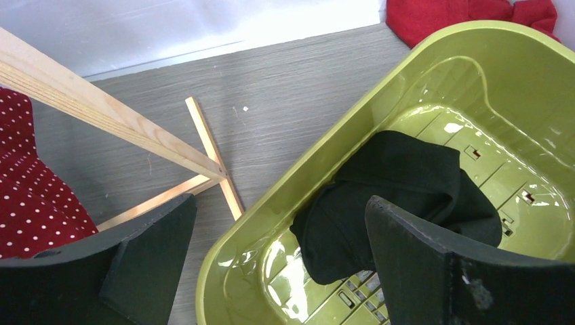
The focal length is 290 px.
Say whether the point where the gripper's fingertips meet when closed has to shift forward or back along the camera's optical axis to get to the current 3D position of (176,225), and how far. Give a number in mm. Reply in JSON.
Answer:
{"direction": "back", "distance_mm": 25}

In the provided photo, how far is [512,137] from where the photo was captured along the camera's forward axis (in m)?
0.336

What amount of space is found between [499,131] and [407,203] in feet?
0.513

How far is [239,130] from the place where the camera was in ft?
1.507

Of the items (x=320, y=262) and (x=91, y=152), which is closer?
(x=320, y=262)

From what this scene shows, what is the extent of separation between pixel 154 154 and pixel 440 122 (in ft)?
1.391

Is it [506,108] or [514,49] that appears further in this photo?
[506,108]

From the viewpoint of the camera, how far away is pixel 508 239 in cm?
34.2

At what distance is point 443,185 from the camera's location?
0.285 metres

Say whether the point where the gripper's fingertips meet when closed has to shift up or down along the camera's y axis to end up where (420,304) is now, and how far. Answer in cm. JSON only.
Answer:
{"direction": "down", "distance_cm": 2.5}

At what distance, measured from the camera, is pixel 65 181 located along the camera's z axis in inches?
19.08

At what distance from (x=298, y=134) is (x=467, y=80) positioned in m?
0.224

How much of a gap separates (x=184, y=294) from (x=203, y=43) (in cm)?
39.7

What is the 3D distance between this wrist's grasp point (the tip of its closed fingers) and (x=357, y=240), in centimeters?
20.2

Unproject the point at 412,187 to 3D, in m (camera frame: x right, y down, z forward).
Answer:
(0.133, 0.022, 0.301)

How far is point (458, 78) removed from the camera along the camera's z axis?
0.318 metres

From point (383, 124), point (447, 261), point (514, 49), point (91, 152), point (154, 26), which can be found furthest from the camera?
point (91, 152)

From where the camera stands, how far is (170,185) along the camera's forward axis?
1.494 ft

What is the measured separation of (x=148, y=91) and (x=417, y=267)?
51.6 cm

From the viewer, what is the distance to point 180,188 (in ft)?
1.344

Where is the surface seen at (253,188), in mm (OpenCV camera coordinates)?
(-44, 33, 434)

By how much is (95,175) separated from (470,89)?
1.804 feet

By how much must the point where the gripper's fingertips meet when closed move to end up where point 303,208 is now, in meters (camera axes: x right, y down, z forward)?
(0.027, 0.035, 0.212)

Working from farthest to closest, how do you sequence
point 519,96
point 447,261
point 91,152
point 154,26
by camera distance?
point 91,152 → point 154,26 → point 519,96 → point 447,261

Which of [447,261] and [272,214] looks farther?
[272,214]

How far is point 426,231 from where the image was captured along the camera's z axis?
94 millimetres

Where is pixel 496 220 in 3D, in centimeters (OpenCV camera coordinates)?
(19.2, 4.9, 26.1)
